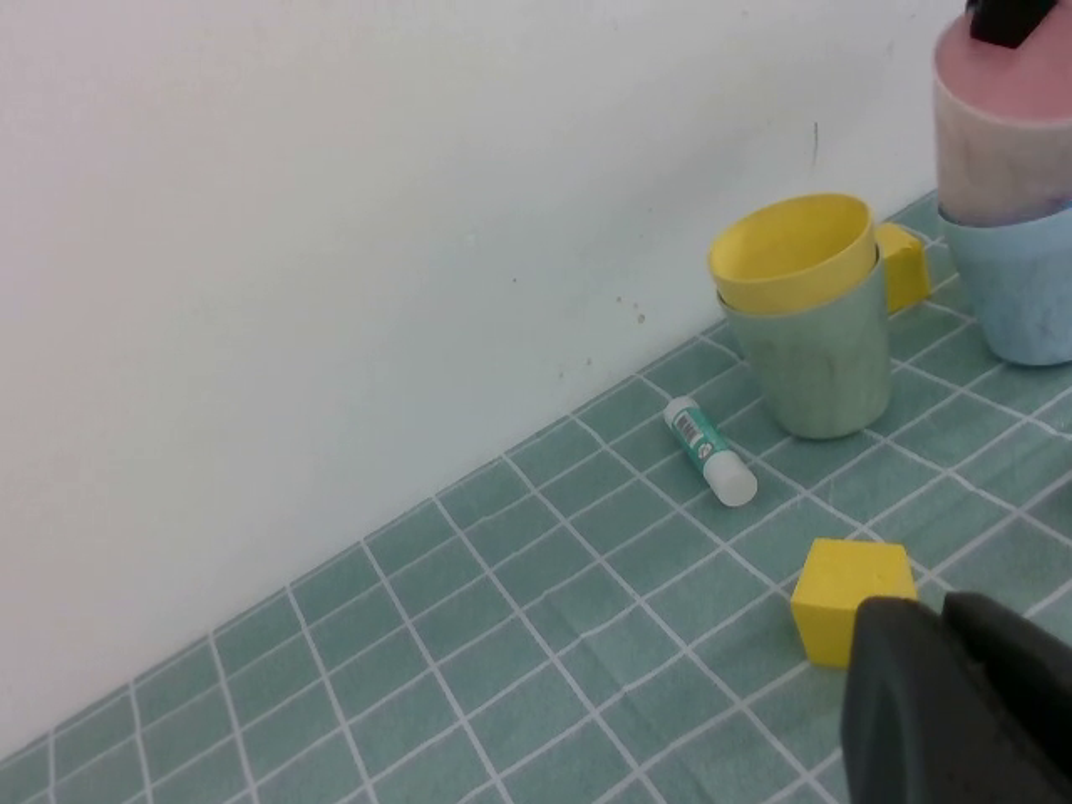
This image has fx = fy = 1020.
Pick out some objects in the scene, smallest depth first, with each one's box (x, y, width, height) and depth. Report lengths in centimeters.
- yellow cube: [791, 539, 125, 129]; 40.3 cm
- light blue cup: [941, 209, 131, 156]; 48.5 cm
- green cup: [720, 260, 171, 179]; 49.9 cm
- white and teal tube: [663, 397, 94, 111]; 51.5 cm
- yellow cup: [709, 194, 217, 121]; 52.7 cm
- yellow cube: [876, 224, 55, 91]; 57.2 cm

